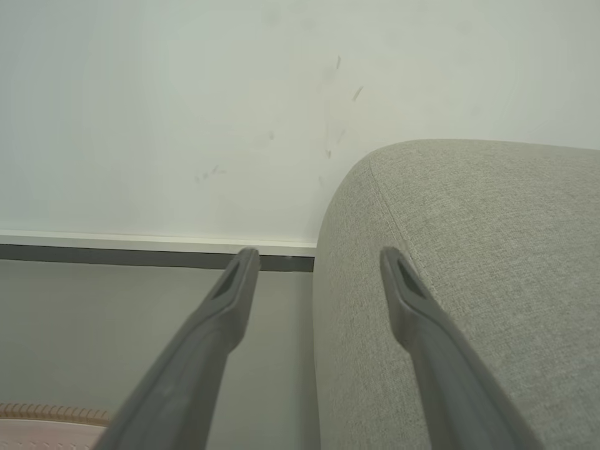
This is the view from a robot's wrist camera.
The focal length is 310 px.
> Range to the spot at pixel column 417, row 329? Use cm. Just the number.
7.3
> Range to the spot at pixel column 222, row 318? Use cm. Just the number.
8.4
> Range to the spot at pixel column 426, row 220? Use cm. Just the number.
19.3
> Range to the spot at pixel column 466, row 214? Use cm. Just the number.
18.4
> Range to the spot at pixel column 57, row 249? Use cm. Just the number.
57.9
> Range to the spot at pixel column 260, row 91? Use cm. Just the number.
43.3
